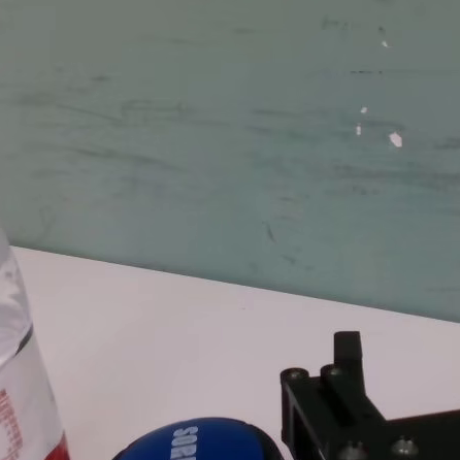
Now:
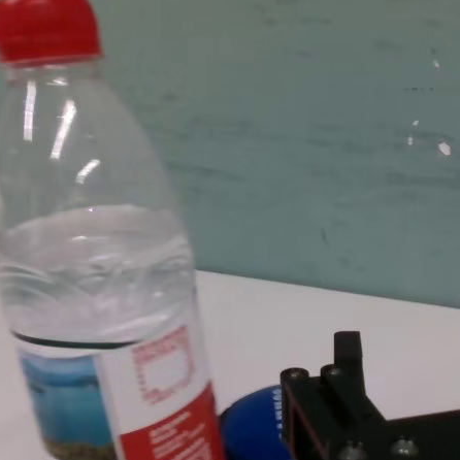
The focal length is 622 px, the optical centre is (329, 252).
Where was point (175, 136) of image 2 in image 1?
[104, 120]
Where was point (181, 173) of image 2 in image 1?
[112, 161]
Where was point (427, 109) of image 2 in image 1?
[376, 95]
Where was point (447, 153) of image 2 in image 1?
[398, 144]
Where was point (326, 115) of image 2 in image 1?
[266, 98]
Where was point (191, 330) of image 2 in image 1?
[14, 395]
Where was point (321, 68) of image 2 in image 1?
[259, 45]
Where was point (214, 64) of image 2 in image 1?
[142, 39]
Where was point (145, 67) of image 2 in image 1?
[69, 42]
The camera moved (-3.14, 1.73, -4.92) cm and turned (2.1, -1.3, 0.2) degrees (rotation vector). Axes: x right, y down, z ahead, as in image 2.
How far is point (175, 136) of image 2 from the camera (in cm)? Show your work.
Same point in image 1: (104, 120)
Lens distortion: small
Without the rotation = (104, 120) rotated by (-2.1, 1.3, -0.2) degrees = (121, 145)
Disparity in x = 121 - 175 = -54 px
Pixels from centre = 121 - 329 = -208 px
Depth = (focal length * move right - pixels from centre * move ahead) / disparity = (622 * (-3.14) - (-208) * (-4.92)) / (-54) = (-1953.08 - 1023.36) / (-54) = -2976.44 / (-54) = 55.1 cm
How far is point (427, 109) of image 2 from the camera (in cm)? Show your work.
Same point in image 1: (376, 95)
Lens distortion: small
Without the rotation = (376, 95) rotated by (-2.1, 1.3, -0.2) degrees = (389, 119)
Disparity in x = 389 - 427 = -38 px
Pixels from centre = 389 - 329 = 60 px
Depth = (focal length * move right - pixels from centre * move ahead) / disparity = (622 * (-3.14) - 60 * (-4.92)) / (-38) = (-1953.08 - (-295.2)) / (-38) = -1657.88 / (-38) = 43.6 cm
